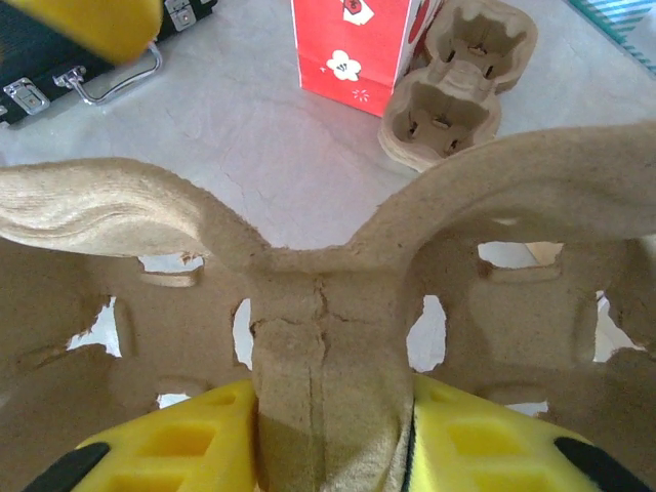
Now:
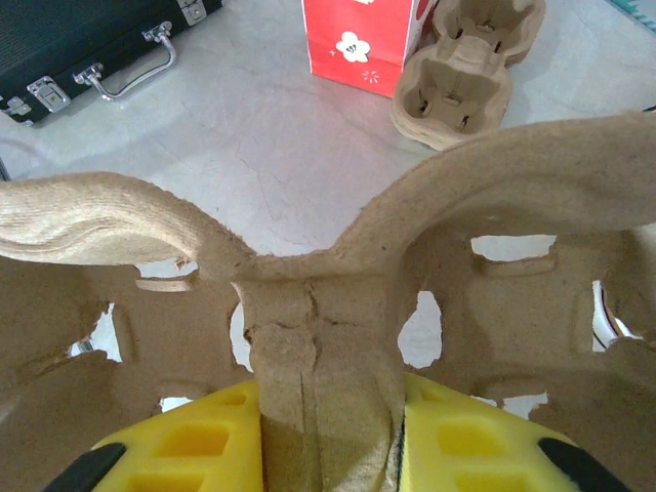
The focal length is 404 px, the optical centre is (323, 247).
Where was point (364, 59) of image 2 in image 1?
[354, 78]
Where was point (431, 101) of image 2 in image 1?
[420, 124]
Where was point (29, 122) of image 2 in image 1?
[5, 124]
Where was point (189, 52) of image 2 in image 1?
[176, 59]
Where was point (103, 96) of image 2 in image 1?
[84, 100]
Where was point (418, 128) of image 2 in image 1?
[406, 153]
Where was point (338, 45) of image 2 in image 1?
[329, 63]
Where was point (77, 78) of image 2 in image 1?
[57, 81]
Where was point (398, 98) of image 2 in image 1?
[387, 120]
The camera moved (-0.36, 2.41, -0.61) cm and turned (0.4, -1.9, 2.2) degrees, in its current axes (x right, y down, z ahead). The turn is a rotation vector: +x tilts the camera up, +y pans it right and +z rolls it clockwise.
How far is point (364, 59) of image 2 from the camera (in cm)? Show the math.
Match in image 1: (354, 78)
Lens distortion: small
With the camera's turn undone = (354, 78) rotated by (-0.4, 1.9, -2.2) degrees = (361, 80)
Shift in y = 80 - 59 = 21 px
Pixels from centre = 80 - 247 = -167 px
Depth = (focal length * move down - pixels from centre * move ahead) / shift = (404 * 2.41 - (-167) * (-0.61)) / 21 = (973.64 - 101.87) / 21 = 871.77 / 21 = 41.5 cm
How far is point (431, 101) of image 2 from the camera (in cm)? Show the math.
Match in image 1: (420, 124)
Lens distortion: small
With the camera's turn undone = (420, 124) rotated by (-0.4, 1.9, -2.2) degrees = (429, 122)
Shift in y = 122 - 101 = 21 px
Pixels from centre = 122 - 247 = -125 px
Depth = (focal length * move down - pixels from centre * move ahead) / shift = (404 * 2.41 - (-125) * (-0.61)) / 21 = (973.64 - 76.25) / 21 = 897.39 / 21 = 42.7 cm
